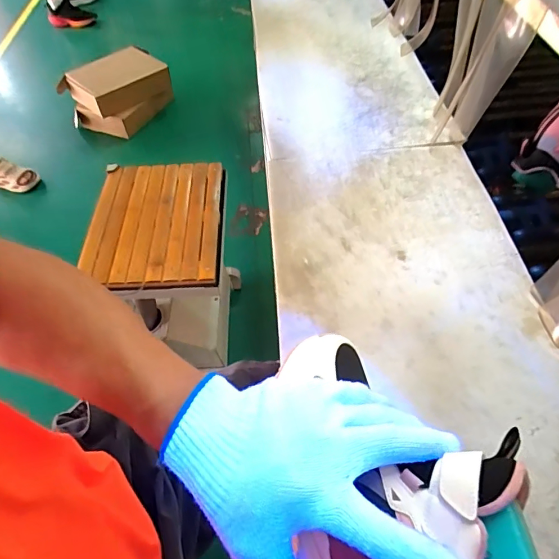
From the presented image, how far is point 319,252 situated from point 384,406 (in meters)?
0.269

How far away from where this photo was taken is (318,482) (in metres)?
0.260

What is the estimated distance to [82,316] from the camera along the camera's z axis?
1.073 ft

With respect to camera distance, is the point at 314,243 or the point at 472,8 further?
the point at 472,8

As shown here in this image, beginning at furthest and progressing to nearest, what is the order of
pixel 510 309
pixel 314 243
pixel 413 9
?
pixel 413 9 → pixel 314 243 → pixel 510 309

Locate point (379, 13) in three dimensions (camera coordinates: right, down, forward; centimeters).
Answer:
(22.0, -58.3, 96.5)

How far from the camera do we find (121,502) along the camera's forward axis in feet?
1.480

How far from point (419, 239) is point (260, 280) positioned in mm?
914

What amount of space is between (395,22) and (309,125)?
0.407m

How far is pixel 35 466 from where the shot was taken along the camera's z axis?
13.74 inches

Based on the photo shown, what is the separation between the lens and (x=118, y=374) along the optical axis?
317mm

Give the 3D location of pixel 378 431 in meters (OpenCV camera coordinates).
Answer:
(0.065, 0.101, 0.292)

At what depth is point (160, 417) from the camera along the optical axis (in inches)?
11.87

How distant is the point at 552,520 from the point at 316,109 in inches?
25.72

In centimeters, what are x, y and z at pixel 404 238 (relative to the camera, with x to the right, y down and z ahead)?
(16.1, -5.3, 56.6)

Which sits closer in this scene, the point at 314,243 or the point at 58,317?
the point at 58,317

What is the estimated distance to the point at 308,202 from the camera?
610 millimetres

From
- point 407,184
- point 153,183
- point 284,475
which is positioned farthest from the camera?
point 153,183

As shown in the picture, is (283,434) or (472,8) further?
(472,8)

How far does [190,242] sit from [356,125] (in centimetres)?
42.2

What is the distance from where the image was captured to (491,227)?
0.567 metres

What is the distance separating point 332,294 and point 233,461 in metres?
0.273

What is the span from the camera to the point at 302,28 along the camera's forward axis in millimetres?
1003
